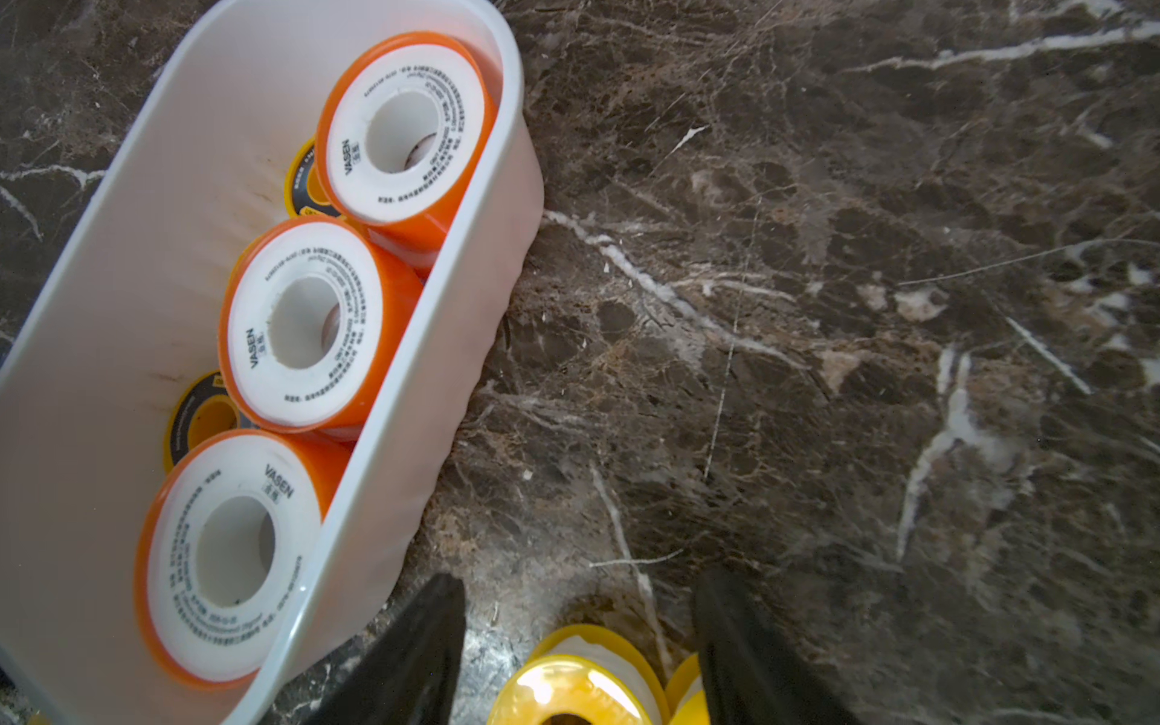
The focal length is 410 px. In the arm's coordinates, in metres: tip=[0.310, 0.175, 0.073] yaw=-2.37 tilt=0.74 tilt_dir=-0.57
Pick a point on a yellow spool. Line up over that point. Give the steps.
Yellow spool: pixel (562, 683)
Spot straight below the gripper: (615, 545)
Error right in the image: about -0.014 m
Error up in the image: about -0.033 m
Image right, in the arm's axes = (cos(yaw), sin(yaw)) = (cos(-2.37), sin(-2.37)) = (-0.717, -0.697)
Image up, in the arm's axes = (-sin(yaw), cos(yaw)) = (0.697, -0.717)
Move = error right * image right + error up * image up = -0.014 * (-0.717, -0.697) + (-0.033) * (0.697, -0.717) = (-0.013, 0.033) m
New position = tip + move = (0.310, 0.175) + (-0.013, 0.033) = (0.297, 0.208) m
Length of the move = sqrt((-0.013)^2 + 0.033^2) = 0.035 m
Lined up already (within 0.02 m)? 0.035 >= 0.02, so no
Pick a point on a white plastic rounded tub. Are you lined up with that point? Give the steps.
White plastic rounded tub: pixel (115, 343)
Spot straight below the gripper: (615, 545)
Error right in the image: about -0.210 m
Error up in the image: about 0.075 m
Image right, in the arm's axes = (cos(yaw), sin(yaw)) = (cos(-2.37), sin(-2.37)) = (-0.717, -0.697)
Image up, in the arm's axes = (-sin(yaw), cos(yaw)) = (0.697, -0.717)
Move = error right * image right + error up * image up = -0.210 * (-0.717, -0.697) + 0.075 * (0.697, -0.717) = (0.203, 0.093) m
New position = tip + move = (0.310, 0.175) + (0.203, 0.093) = (0.513, 0.268) m
Length of the move = sqrt(0.203^2 + 0.093^2) = 0.223 m
Lined up (within 0.02 m)? 0.223 >= 0.02, so no
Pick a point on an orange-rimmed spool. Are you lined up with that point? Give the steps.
Orange-rimmed spool: pixel (239, 507)
Spot straight below the gripper: (615, 545)
Error right in the image: about -0.120 m
Error up in the image: about 0.015 m
Image right, in the arm's axes = (cos(yaw), sin(yaw)) = (cos(-2.37), sin(-2.37)) = (-0.717, -0.697)
Image up, in the arm's axes = (-sin(yaw), cos(yaw)) = (0.697, -0.717)
Move = error right * image right + error up * image up = -0.120 * (-0.717, -0.697) + 0.015 * (0.697, -0.717) = (0.096, 0.073) m
New position = tip + move = (0.310, 0.175) + (0.096, 0.073) = (0.406, 0.248) m
Length of the move = sqrt(0.096^2 + 0.073^2) = 0.121 m
Lined up (within 0.02 m)? 0.121 >= 0.02, so no
